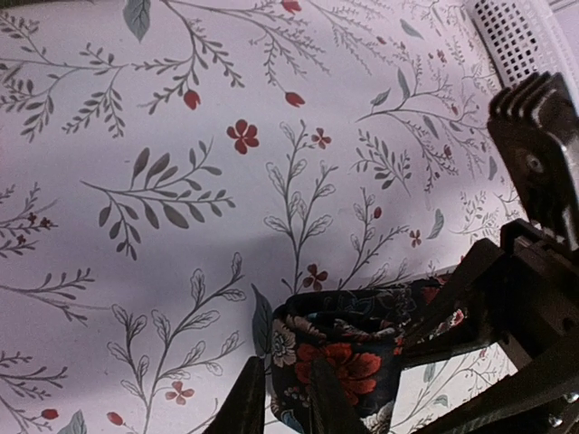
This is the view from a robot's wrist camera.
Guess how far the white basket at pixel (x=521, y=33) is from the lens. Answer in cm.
25.9 cm
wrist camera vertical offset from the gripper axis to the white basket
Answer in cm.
17.5 cm up
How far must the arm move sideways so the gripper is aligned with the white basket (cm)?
28.8 cm right
